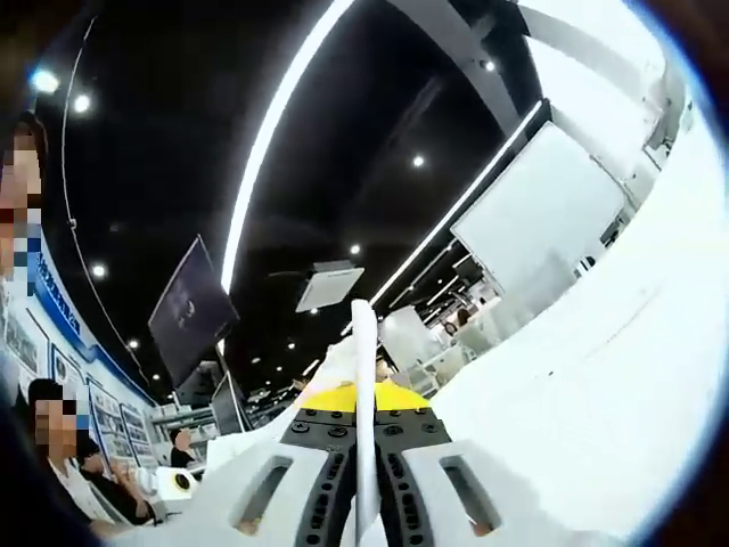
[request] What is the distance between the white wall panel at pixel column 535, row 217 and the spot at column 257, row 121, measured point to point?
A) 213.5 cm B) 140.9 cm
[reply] A) 213.5 cm
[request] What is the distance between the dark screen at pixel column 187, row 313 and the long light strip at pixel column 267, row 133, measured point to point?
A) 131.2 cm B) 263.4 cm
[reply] A) 131.2 cm
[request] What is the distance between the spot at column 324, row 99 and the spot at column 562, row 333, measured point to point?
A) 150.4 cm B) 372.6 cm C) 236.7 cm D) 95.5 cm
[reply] C) 236.7 cm
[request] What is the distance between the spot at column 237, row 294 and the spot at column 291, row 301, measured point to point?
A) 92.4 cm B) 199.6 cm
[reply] A) 92.4 cm
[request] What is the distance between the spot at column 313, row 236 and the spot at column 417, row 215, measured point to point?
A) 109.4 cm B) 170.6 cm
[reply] B) 170.6 cm
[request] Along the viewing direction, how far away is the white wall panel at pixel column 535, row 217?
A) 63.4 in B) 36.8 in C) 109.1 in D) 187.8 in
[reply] B) 36.8 in
